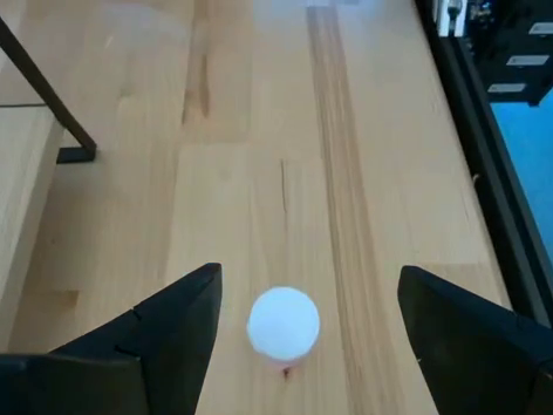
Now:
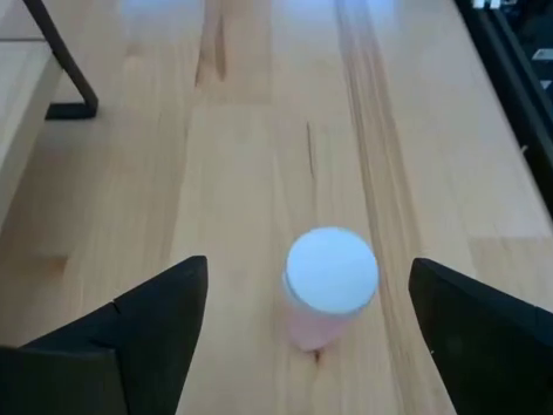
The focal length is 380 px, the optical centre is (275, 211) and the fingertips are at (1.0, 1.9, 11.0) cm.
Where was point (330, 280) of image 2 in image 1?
[283, 331]
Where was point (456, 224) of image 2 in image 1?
[408, 254]
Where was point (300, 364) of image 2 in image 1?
[272, 378]
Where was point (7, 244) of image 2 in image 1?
[28, 281]
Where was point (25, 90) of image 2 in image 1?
[35, 153]
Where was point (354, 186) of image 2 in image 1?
[321, 222]
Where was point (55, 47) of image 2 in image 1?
[56, 110]
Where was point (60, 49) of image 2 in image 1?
[61, 112]
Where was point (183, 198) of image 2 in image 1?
[173, 236]
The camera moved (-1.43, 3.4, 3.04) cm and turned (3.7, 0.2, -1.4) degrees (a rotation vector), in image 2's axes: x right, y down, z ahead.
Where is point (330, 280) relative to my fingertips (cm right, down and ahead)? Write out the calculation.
In image 1: (283, 331)
Lens distortion: small
Corrected for the turn = (283, 331) rotated by (-3.7, -0.2, 1.4) degrees = (279, 359)
Disparity in y = 359 - 280 = 79 px
Pixels from centre = 359 - 211 = 148 px
Depth = (focal length × move down - pixels from centre × move ahead) / disparity = (380 × 3.4 - 148 × 3.04) / 79 = (1292 - 449.92) / 79 = 842.08 / 79 = 10.7 cm
Right of the camera = (x - centre x) × depth / focal length = (330 - 275) × 10.7 / 380 = 1.5 cm
Down from the camera = (y - centre y) × depth / focal length = (280 - 211) × 10.7 / 380 = 1.9 cm
From the fingertips = (right, down, depth) - fingertips = (1.5, 1.9, 10.7) - (1.0, 1.9, 11.0) = (0.5, 0.0, -0.3) cm
Between the fingers? yes
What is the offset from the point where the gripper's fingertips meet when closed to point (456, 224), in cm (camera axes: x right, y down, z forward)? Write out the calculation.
In image 1: (408, 254)
Lens distortion: small
Corrected for the turn = (408, 254) rotated by (-3.7, -0.2, 1.4) degrees = (406, 282)
Disparity in y = 282 - 224 = 58 px
Pixels from centre = 282 - 211 = 71 px
Depth = (focal length × move down - pixels from centre × move ahead) / disparity = (380 × 3.4 - 71 × 3.04) / 58 = (1292 - 215.84) / 58 = 1076.16 / 58 = 18.6 cm
Right of the camera = (x - centre x) × depth / focal length = (456 - 275) × 18.6 / 380 = 8.9 cm
Down from the camera = (y - centre y) × depth / focal length = (224 - 211) × 18.6 / 380 = 0.6 cm
From the fingertips = (right, down, depth) - fingertips = (8.9, 0.6, 18.6) - (1.0, 1.9, 11.0) = (7.9, -1.3, 7.6) cm
Between the fingers? no
